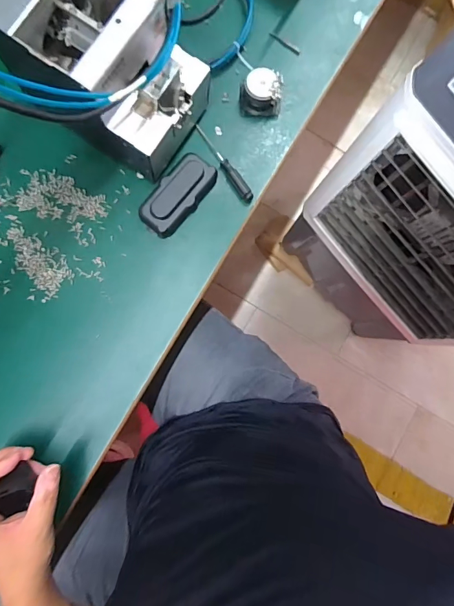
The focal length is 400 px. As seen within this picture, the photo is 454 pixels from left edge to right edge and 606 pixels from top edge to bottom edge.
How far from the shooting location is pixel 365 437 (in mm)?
1240

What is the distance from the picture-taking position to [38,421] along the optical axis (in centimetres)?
46.5

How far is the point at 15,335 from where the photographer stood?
0.476m

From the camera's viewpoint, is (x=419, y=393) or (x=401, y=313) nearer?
(x=401, y=313)

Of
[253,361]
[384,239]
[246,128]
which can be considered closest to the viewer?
[246,128]

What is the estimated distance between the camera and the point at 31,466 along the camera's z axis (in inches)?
16.42

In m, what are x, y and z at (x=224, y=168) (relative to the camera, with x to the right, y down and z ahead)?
(-0.004, -0.171, 0.510)

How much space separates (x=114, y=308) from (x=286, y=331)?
32.57 inches

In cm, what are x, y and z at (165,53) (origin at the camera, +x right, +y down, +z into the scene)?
(-6.0, -24.6, 39.4)

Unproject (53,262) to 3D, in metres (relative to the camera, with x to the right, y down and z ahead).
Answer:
(-0.211, -0.049, 0.486)

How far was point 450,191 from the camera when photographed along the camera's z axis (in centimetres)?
49.9

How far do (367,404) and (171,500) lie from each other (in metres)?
0.958

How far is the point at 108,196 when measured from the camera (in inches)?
19.71

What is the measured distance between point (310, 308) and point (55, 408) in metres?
0.895

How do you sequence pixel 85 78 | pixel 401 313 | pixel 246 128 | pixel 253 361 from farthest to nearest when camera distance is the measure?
pixel 401 313, pixel 253 361, pixel 246 128, pixel 85 78

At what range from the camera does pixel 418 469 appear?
1.198 m

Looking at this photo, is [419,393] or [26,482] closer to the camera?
[26,482]

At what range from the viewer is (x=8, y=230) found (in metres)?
0.481

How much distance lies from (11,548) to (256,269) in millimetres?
968

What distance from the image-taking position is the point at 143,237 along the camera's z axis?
500mm

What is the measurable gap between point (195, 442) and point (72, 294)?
0.841 ft

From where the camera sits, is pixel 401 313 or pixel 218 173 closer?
pixel 218 173

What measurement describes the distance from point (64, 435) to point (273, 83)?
1.613 ft
